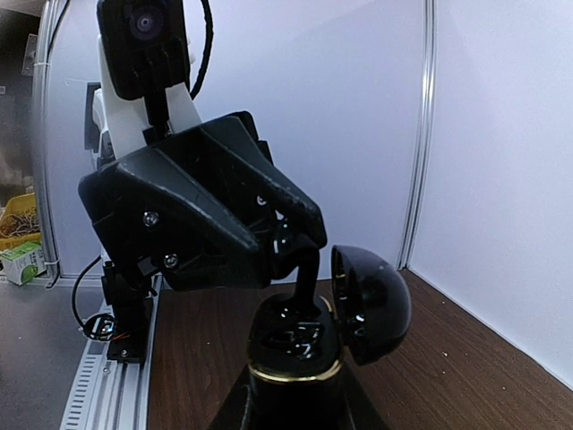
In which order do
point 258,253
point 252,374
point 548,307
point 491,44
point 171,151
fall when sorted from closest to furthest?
point 252,374, point 258,253, point 171,151, point 548,307, point 491,44

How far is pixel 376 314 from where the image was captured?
7.1 cm

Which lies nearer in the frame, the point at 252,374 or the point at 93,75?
the point at 252,374

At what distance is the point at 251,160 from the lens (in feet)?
0.352

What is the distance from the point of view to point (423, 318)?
62.1 centimetres

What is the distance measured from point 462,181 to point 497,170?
0.118 m

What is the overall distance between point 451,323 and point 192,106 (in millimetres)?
687

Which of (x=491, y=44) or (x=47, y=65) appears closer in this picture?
(x=47, y=65)

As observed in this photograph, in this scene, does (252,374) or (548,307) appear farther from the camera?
(548,307)

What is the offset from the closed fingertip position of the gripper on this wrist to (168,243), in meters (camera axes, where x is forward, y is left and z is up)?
(0.032, 0.054, 0.042)

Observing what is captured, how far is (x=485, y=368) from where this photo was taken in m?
0.442

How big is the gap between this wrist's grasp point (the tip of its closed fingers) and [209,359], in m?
0.440

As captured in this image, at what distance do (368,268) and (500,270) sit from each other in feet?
2.287

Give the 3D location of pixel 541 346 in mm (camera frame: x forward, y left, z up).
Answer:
(449, -534, -284)

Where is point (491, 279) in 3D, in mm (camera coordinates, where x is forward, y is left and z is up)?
(609, -484, -159)

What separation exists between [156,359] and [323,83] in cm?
70.0

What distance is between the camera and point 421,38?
0.745m

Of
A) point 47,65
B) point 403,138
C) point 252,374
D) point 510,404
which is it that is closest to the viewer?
point 252,374

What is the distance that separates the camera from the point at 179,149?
4.98 inches

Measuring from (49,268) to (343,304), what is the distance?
81.5cm

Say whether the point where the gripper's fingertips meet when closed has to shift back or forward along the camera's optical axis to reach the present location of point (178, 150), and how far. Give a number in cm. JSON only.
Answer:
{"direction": "forward", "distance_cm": 3.4}

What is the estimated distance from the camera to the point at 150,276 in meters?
0.144

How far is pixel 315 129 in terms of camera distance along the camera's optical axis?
2.402 ft

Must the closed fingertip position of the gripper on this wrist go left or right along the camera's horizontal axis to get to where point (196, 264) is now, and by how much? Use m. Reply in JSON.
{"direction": "left", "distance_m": 0.041}

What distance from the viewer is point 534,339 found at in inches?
18.46

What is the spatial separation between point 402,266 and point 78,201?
3.108 feet

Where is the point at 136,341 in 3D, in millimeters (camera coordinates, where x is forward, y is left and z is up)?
(456, 272, -227)
